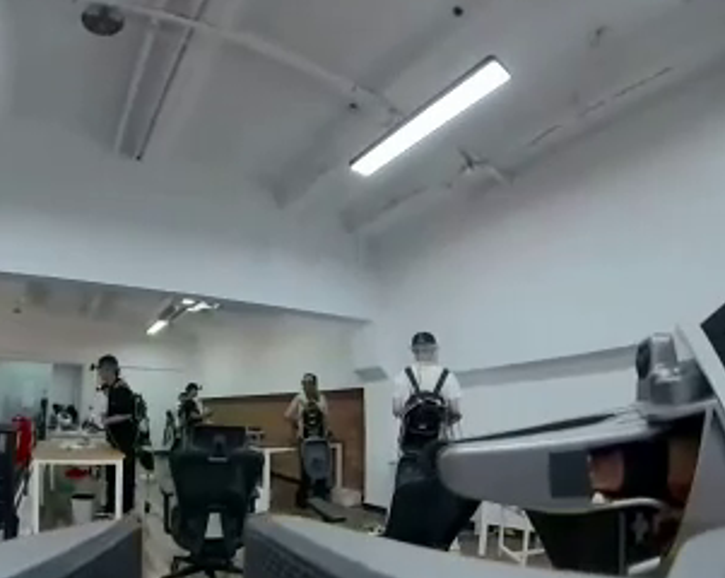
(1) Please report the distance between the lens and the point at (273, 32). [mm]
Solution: 2201 mm
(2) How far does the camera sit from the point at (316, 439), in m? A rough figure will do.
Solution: 4.09 m
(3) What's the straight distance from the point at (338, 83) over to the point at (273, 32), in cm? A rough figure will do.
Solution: 60 cm
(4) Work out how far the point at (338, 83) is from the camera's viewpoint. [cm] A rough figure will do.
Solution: 218 cm
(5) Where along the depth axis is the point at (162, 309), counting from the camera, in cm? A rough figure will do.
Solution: 465 cm
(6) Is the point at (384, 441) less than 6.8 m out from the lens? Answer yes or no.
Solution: yes
